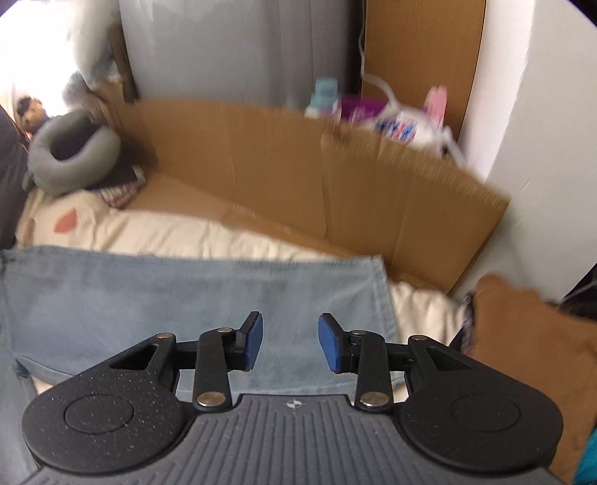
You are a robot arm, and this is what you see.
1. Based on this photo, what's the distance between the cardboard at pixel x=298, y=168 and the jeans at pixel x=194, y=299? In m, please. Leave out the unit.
0.256
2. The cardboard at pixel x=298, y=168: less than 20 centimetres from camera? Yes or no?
no
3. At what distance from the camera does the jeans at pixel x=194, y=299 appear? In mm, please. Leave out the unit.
406
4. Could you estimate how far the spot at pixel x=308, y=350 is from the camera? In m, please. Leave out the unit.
0.354
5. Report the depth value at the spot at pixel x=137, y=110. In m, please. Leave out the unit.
0.539
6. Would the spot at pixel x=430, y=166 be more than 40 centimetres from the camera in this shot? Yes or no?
no
